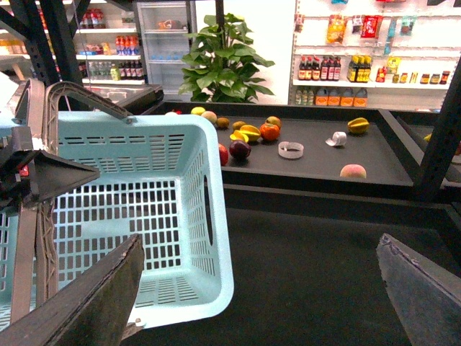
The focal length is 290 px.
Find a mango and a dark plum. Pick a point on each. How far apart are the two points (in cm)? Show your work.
Mango: pixel (251, 132), depth ~ 125.3 cm
Dark plum: pixel (240, 150), depth ~ 110.9 cm
Offset across the image ~ 10.1 cm
Depth offset = 125.3 - 110.9 = 14.4 cm
Total distance = sqrt(offset across the image**2 + depth offset**2) = sqrt(10.1**2 + 14.4**2) = 17.6 cm
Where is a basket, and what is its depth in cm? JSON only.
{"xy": [144, 194], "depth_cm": 57.9}
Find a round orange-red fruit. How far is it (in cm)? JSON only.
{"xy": [269, 132], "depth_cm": 125.8}
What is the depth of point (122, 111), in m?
0.393
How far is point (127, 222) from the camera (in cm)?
56.0
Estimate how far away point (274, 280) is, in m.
0.635
